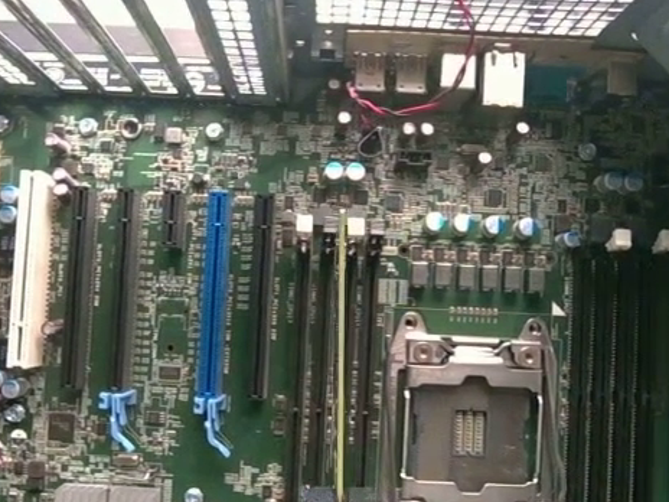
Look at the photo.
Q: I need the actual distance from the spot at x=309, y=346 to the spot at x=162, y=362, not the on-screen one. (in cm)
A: ~6.7cm
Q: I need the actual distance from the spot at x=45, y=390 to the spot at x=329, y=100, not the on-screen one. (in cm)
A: ~18.6cm
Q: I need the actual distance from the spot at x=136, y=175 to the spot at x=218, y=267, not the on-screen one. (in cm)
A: ~6.0cm
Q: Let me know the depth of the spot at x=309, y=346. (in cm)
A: ~25.2cm
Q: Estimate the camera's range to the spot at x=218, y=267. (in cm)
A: ~24.7cm
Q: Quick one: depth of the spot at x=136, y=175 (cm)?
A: ~26.1cm
